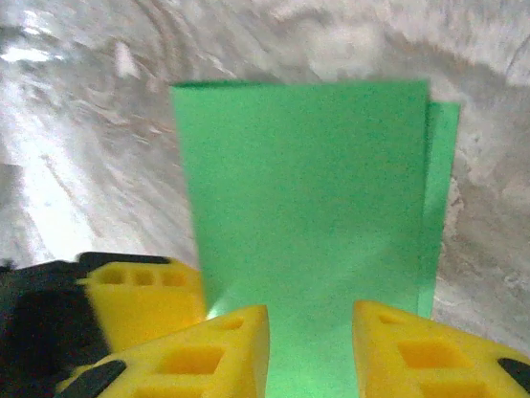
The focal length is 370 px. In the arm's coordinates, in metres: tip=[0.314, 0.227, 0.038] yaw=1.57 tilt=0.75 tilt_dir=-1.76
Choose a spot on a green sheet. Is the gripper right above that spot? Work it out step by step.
Green sheet: at (304, 176)
Spot straight below the gripper: (372, 274)
Error right in the image: about -0.023 m
Error up in the image: about 0.028 m
Image right, in the arm's axes = (cos(yaw), sin(yaw)) = (cos(1.57), sin(1.57)) = (0.001, 1.000)
Image up, in the arm's axes = (-sin(yaw), cos(yaw)) = (-1.000, 0.001)
Move = error right * image right + error up * image up = -0.023 * (0.001, 1.000) + 0.028 * (-1.000, 0.001) = (-0.028, -0.023) m
Goal = tip + move = (0.314, 0.227) + (-0.028, -0.023) = (0.286, 0.204) m
Distance to move = sqrt((-0.028)^2 + (-0.023)^2) = 0.036 m
Lined up (within 0.02 m)? 0.036 >= 0.02, so no
